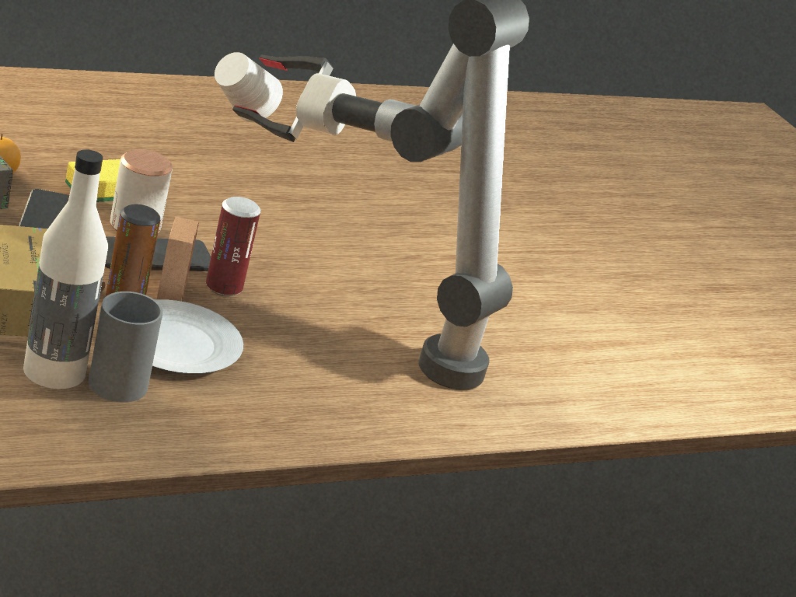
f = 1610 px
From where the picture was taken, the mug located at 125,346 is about 192 cm away.
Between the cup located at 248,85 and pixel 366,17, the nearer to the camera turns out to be the cup located at 248,85.
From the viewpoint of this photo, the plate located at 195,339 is 212 cm away.
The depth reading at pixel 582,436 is 215 cm.
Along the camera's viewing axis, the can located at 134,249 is 210 cm out.
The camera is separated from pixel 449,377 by 216 cm.
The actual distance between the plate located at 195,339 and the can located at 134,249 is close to 14 cm.
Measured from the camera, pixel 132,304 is 198 cm away.
